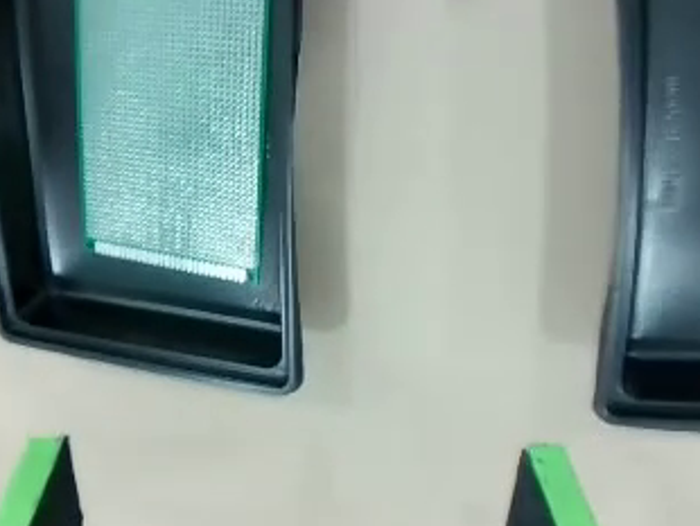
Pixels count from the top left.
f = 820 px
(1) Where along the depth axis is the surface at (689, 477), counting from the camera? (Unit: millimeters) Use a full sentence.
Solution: By my estimate, the surface at (689, 477) is 300 mm from the camera.
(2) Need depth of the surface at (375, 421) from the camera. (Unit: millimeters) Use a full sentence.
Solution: From the viewpoint of this photo, the surface at (375, 421) is 327 mm away.
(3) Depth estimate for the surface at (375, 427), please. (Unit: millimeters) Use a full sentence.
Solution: Seen from the camera, the surface at (375, 427) lies at a depth of 328 mm.
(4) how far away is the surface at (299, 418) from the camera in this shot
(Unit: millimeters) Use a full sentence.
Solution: Looking through the camera, the surface at (299, 418) is about 336 mm away.
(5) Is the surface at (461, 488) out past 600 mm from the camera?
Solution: no
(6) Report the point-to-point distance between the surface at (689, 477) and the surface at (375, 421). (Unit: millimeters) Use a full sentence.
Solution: From the surface at (689, 477) to the surface at (375, 421) it is 132 mm.
